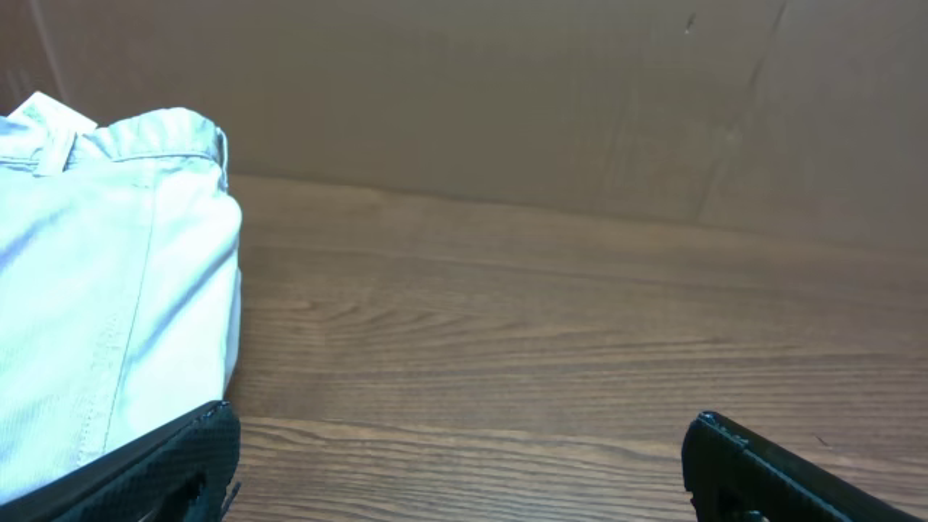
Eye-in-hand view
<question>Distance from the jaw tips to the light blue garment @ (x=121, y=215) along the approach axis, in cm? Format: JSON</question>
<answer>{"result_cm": 16.1}</answer>
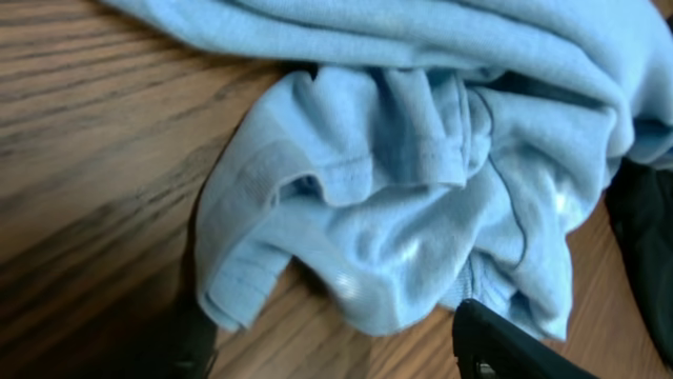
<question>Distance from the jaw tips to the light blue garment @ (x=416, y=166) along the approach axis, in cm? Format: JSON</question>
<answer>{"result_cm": 3.2}</answer>
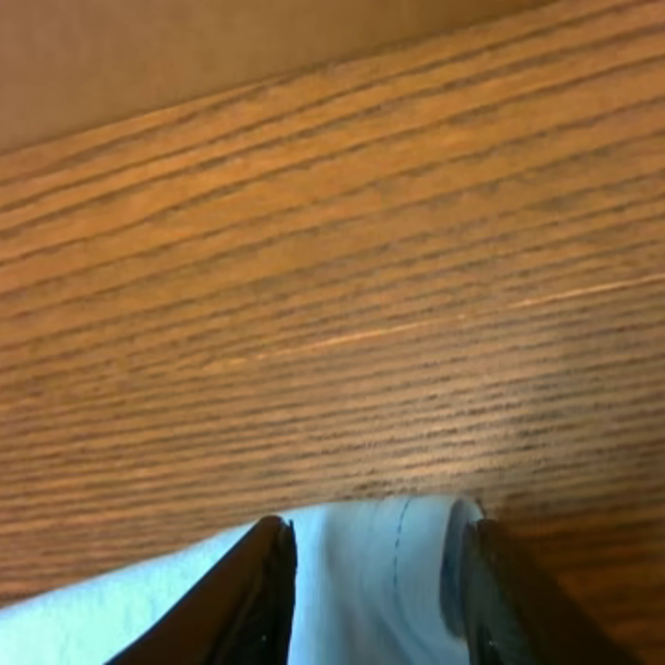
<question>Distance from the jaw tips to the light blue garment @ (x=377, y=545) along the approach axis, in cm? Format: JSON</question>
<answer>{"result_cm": 1.8}</answer>
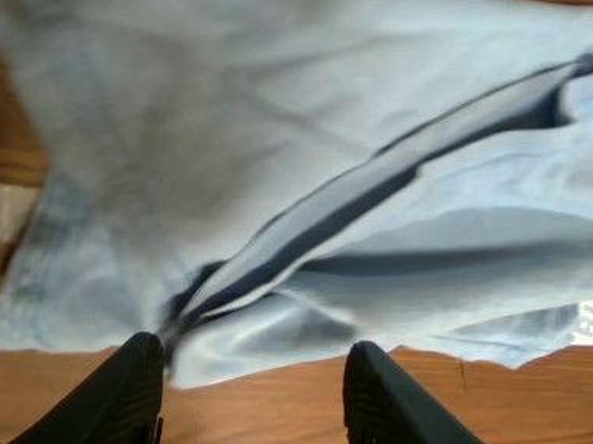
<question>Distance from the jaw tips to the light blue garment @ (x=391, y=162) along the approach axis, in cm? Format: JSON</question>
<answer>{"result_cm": 9.2}</answer>
